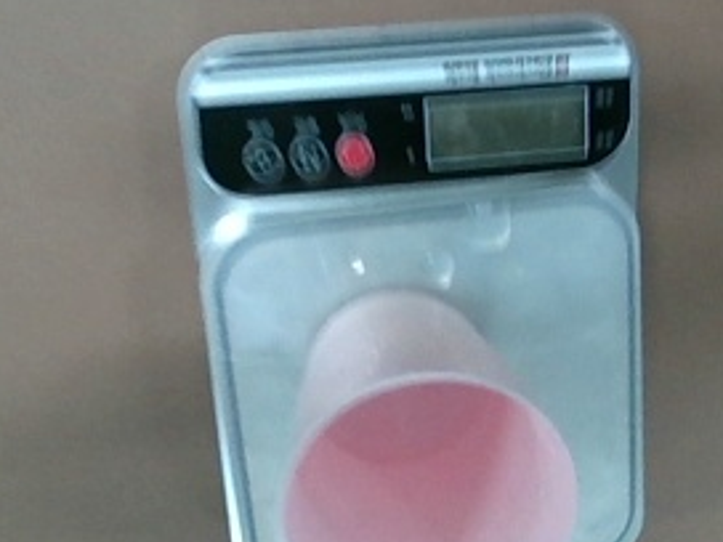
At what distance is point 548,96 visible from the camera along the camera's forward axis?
1.069ft

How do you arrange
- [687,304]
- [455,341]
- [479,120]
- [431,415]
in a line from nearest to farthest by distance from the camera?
[455,341], [479,120], [431,415], [687,304]

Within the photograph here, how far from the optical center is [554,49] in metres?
0.323

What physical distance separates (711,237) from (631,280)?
53 mm

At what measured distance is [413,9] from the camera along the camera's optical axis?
13.07 inches

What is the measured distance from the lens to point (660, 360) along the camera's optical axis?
390 millimetres

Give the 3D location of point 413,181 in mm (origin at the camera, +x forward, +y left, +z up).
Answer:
(331, -17, 29)

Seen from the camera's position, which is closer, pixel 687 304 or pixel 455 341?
pixel 455 341

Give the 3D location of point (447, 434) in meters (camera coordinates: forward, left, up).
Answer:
(0.358, -0.030, -0.056)

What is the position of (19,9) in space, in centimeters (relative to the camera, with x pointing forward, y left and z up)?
(32.0, 10.6, 8.2)

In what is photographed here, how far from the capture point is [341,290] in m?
0.334

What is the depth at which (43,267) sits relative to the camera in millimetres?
352

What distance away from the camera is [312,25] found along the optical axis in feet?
1.086

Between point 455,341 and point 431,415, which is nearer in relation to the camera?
point 455,341

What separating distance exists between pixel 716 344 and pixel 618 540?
0.083 m

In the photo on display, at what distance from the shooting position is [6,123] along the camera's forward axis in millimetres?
333

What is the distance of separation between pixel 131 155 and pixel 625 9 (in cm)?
17.2

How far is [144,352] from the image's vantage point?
36.7 centimetres

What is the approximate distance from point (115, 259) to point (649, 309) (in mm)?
194

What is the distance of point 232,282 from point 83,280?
0.190 feet

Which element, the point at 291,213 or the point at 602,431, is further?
the point at 602,431

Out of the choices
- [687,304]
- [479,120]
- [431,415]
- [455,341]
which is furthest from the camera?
[687,304]

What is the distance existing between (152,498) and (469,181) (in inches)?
6.61
